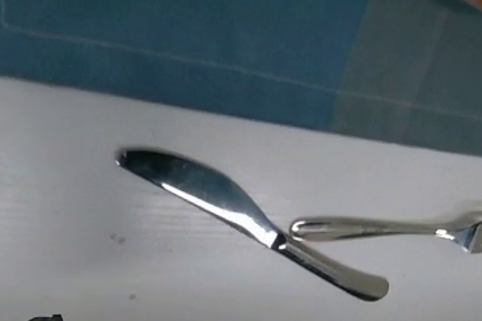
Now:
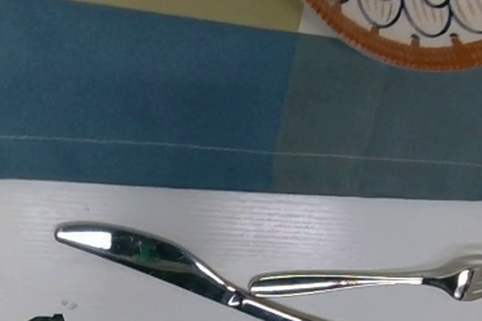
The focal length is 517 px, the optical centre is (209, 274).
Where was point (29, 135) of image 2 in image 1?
[111, 43]
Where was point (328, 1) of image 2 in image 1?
out of view
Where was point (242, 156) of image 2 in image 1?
[309, 91]
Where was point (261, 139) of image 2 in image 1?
[328, 75]
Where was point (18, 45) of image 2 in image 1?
out of view
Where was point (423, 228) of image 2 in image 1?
[446, 181]
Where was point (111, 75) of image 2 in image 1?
out of view
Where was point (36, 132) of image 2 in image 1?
[118, 40]
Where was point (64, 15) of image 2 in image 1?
out of view
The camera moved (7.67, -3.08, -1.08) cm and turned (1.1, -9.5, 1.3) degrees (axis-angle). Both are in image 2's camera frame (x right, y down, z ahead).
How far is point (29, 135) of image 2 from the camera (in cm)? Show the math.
Match in image 1: (111, 43)
Lens distortion: small
Corrected for the turn = (111, 43) rotated by (-1.1, 9.5, -1.3) degrees = (193, 60)
Shift in x = 193 - 29 = 164 px
Pixels from centre = 193 - 209 = -16 px
Depth = (focal length × move right - pixels from centre × move ahead) / shift = (517 × 7.67 - (-16) × (-1.08)) / 164 = (3965.39 - 17.28) / 164 = 3948.11 / 164 = 24.1 cm
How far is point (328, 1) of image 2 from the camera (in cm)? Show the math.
Match in image 1: out of view, so can't triangulate
Depth by eye ≈ 20.9 cm
